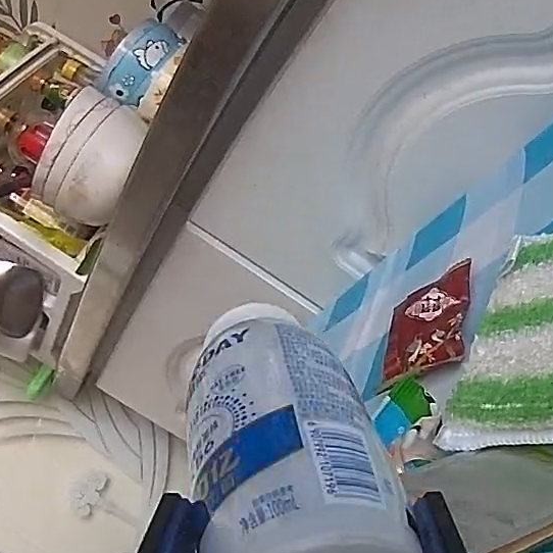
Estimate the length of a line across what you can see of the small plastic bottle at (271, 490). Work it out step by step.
Physical span: about 3.5 cm
Edge pixels: (205, 509), (388, 458)
Span in pixels = sqrt((388 - 205)^2 + (509 - 458)^2) = 190 px
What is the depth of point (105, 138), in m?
0.550
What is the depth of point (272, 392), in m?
0.123
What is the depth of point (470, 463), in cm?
19.7
